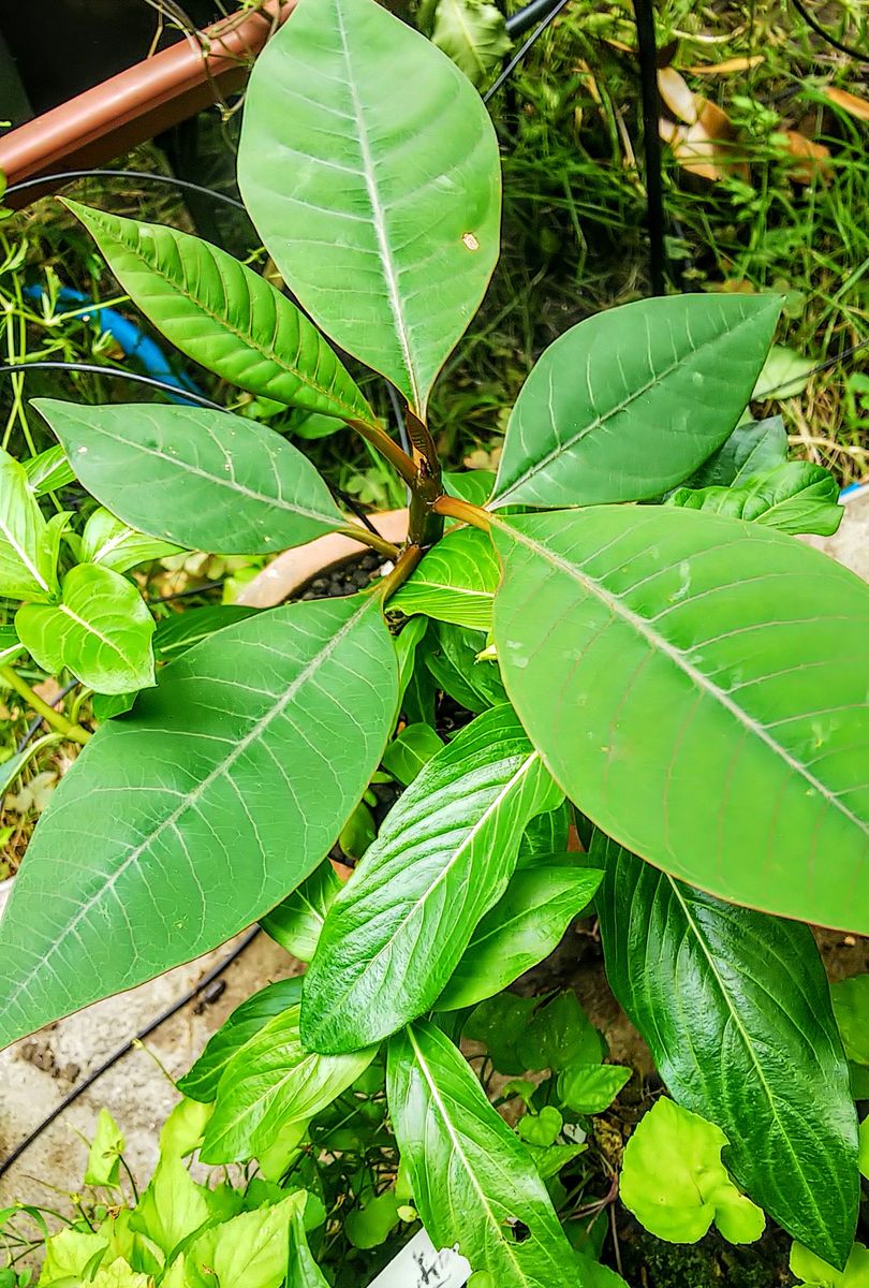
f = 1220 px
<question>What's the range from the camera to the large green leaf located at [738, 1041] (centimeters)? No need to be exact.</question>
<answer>44 centimeters</answer>
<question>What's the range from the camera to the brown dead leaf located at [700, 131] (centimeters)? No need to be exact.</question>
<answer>89 centimeters</answer>
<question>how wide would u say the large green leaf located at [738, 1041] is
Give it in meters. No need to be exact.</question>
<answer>0.07 meters</answer>
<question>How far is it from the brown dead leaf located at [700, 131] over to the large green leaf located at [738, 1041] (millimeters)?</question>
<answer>689 millimeters</answer>
